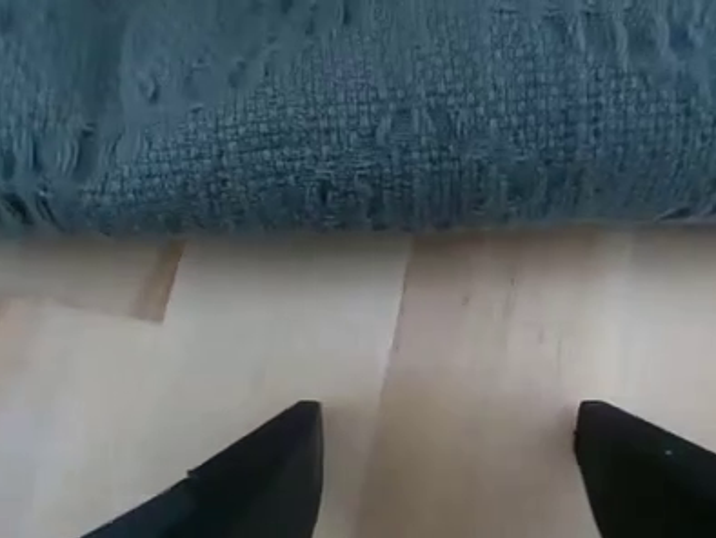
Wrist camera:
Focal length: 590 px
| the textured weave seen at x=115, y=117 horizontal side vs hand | left |
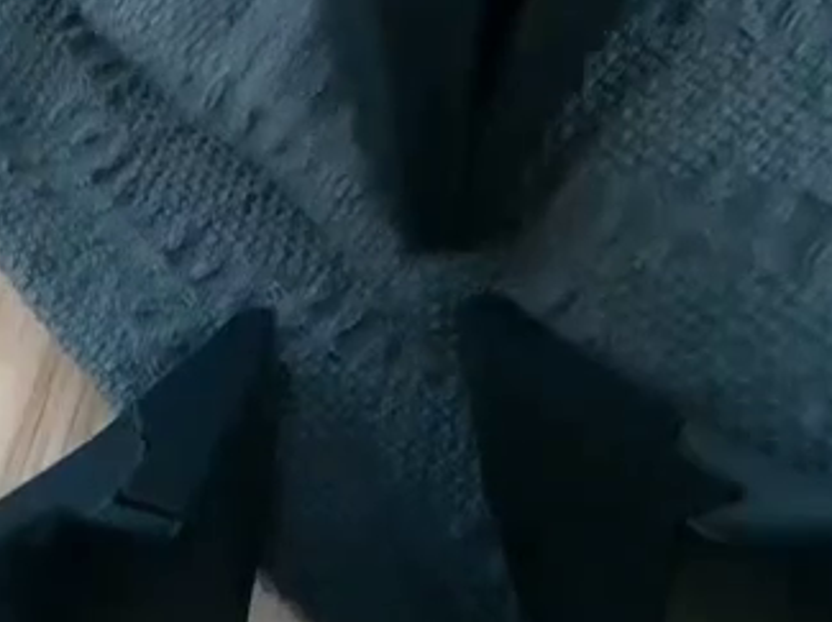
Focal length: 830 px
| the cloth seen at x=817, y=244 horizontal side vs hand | right |
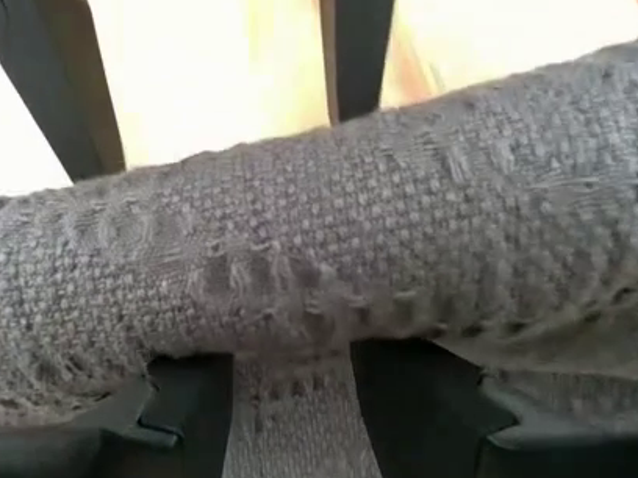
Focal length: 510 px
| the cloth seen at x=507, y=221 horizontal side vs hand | right |
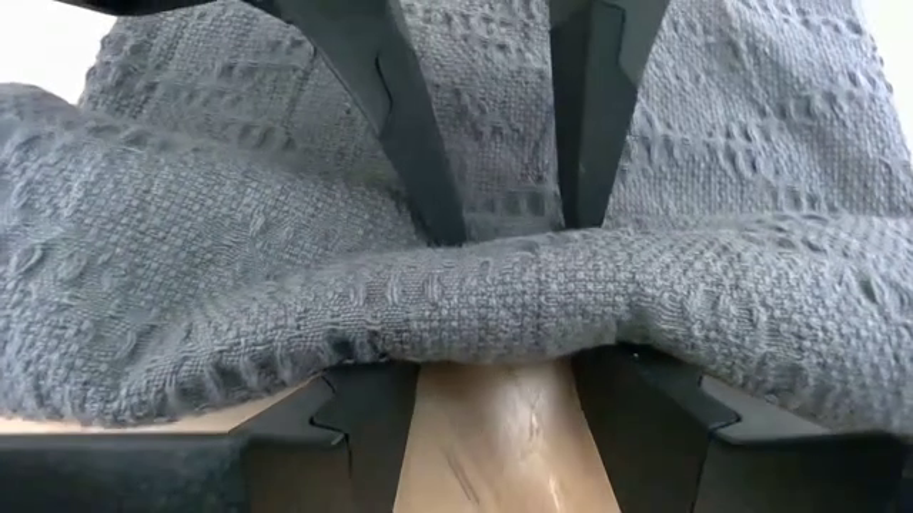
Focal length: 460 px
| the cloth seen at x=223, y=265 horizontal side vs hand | left |
